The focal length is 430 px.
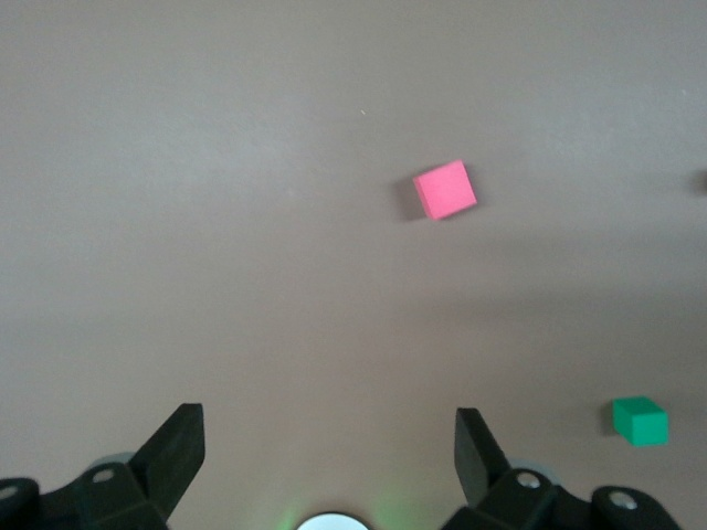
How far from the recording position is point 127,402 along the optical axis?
678 millimetres

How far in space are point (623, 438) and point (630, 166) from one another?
0.421m

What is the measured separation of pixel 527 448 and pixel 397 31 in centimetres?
65.1

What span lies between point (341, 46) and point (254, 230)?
27.9cm

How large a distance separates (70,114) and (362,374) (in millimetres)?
565

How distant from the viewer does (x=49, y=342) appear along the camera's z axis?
0.661 m

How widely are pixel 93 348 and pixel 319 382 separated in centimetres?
35.7

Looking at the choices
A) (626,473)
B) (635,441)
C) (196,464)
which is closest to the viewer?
(196,464)

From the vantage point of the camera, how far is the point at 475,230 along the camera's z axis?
61.5 cm

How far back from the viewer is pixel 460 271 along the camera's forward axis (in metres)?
0.626

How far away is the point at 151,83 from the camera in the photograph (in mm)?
587

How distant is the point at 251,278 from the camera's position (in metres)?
0.636

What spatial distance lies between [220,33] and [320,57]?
0.457 ft

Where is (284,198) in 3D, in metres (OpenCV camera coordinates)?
(-0.104, -0.102, 0.613)

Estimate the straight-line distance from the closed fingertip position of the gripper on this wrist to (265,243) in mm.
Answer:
488

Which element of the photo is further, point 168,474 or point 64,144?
point 64,144

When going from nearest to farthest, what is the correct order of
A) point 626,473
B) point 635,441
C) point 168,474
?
point 168,474, point 635,441, point 626,473

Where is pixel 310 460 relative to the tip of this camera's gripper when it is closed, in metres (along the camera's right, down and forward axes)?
(-0.064, 0.247, 0.525)

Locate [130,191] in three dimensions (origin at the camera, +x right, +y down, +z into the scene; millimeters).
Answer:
(-327, -113, 615)

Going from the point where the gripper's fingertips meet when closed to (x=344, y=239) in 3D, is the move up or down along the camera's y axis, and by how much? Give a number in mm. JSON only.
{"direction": "up", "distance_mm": 107}

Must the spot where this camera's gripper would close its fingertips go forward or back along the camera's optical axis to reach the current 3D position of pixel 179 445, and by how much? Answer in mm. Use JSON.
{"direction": "back", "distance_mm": 35}

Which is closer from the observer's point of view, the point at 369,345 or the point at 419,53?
the point at 419,53

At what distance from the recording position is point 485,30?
56.5 cm

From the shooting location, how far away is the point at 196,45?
22.72 inches

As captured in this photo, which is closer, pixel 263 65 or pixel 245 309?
pixel 263 65

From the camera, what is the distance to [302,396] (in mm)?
669

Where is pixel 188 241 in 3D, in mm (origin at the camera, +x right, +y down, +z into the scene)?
(-248, -42, 627)
